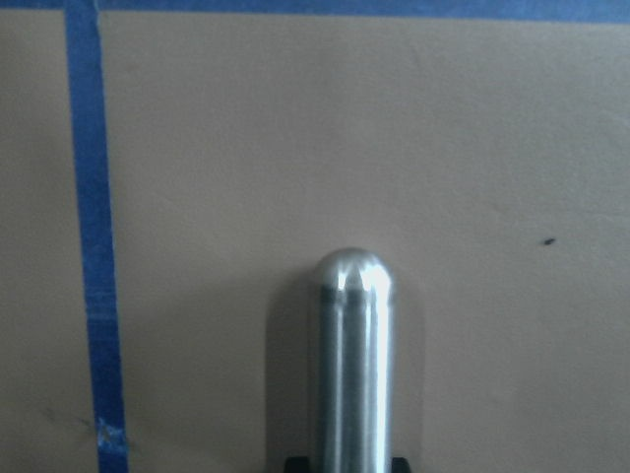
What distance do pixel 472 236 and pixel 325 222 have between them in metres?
0.045

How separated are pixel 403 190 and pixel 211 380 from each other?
0.084 m

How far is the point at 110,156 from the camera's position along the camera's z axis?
13.2 cm

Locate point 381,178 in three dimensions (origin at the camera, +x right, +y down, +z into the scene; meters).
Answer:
(0.019, -0.018, 0.134)

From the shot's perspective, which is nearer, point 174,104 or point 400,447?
point 174,104

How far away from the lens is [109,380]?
146 mm

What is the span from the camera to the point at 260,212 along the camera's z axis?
0.136m

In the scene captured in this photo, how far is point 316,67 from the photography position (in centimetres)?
12.8

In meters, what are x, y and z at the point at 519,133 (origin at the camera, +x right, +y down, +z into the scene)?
(0.059, -0.031, 0.132)

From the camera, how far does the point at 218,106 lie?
130mm

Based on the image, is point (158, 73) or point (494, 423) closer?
point (158, 73)

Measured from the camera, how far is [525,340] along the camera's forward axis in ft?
0.475

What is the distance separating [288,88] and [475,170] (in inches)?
2.33

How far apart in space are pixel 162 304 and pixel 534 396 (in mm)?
122

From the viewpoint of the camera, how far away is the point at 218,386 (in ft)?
0.479

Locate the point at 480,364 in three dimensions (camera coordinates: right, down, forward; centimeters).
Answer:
(5.3, 4.0, 14.6)

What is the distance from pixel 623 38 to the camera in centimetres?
12.8

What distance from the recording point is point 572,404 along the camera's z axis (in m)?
0.149

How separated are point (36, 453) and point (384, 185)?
0.142 meters

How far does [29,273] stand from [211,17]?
0.093 m
